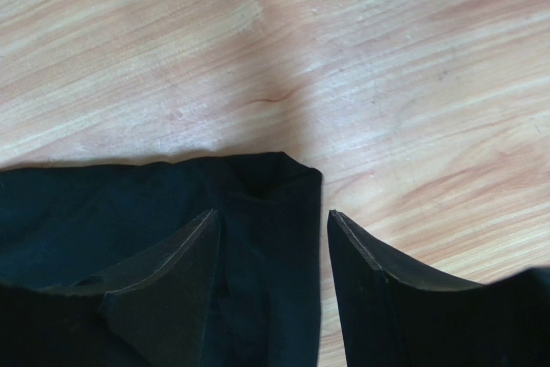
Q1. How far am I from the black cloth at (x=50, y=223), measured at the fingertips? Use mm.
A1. 150

